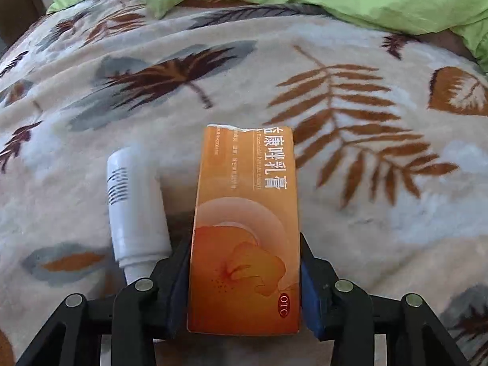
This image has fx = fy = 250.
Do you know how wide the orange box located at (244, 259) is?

Best guess: 1.7 in.

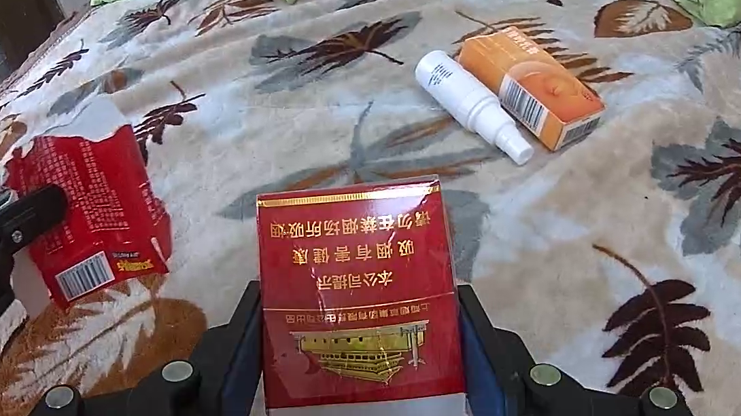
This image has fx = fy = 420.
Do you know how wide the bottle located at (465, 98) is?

Best guess: 1.1 in.

